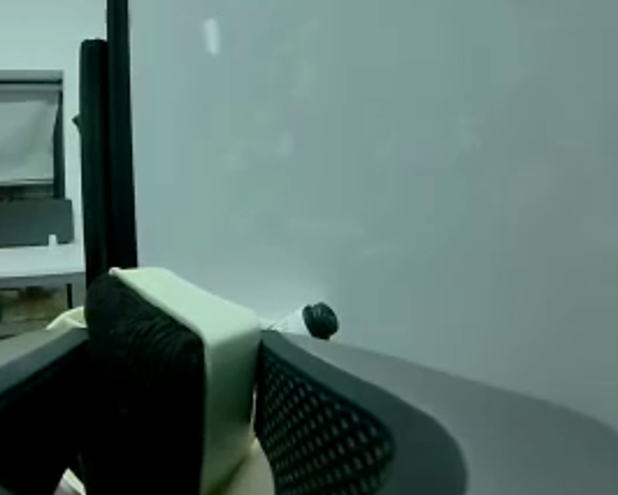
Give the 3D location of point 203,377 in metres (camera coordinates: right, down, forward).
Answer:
(-0.025, 0.035, 0.090)

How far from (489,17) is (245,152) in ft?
0.375

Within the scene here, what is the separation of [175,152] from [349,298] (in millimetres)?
112

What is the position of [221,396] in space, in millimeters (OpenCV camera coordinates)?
(-22, 42, 96)

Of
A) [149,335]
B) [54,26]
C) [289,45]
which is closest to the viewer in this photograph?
[149,335]

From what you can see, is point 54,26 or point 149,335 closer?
point 149,335

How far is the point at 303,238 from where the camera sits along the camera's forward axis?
15.6cm

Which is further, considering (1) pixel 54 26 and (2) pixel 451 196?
(1) pixel 54 26

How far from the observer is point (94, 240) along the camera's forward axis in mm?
193

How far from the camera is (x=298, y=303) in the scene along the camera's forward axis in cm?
16.1

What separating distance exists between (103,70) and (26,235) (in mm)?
1824

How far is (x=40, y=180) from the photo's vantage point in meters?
1.699

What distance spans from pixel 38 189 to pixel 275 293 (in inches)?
88.98

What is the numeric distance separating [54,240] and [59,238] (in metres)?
0.029

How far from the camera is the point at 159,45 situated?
0.534 feet

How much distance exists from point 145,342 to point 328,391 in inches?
1.99

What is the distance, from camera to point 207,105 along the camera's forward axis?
0.160m

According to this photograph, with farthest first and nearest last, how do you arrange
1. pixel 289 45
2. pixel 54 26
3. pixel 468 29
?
pixel 54 26 > pixel 289 45 > pixel 468 29

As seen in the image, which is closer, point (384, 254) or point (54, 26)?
point (384, 254)

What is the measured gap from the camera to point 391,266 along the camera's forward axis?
146 millimetres

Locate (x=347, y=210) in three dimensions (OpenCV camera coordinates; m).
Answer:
(0.016, -0.015, 0.147)

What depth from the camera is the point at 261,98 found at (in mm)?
150

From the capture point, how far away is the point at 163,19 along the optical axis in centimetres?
15.9
